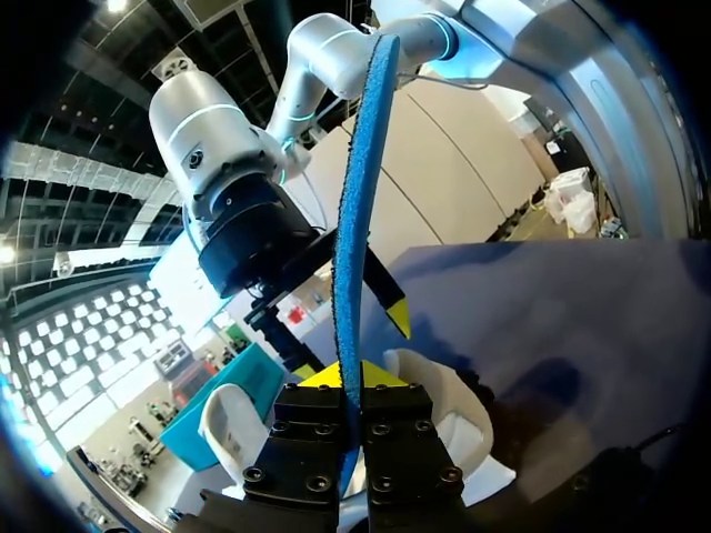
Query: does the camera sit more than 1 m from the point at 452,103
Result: Yes.
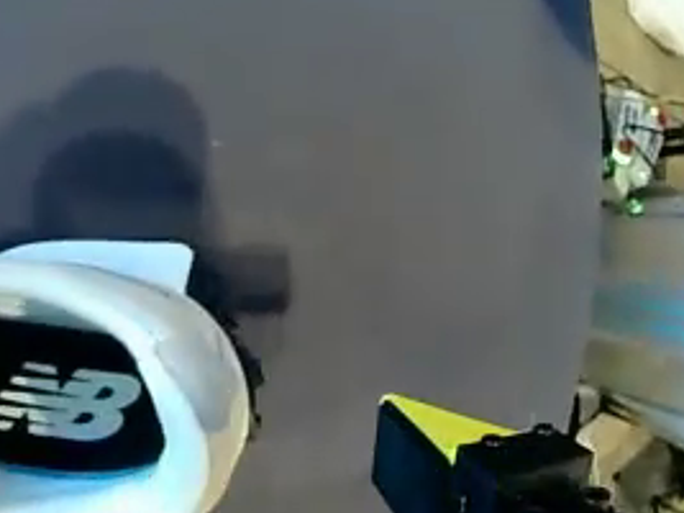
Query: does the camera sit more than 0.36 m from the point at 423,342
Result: No.
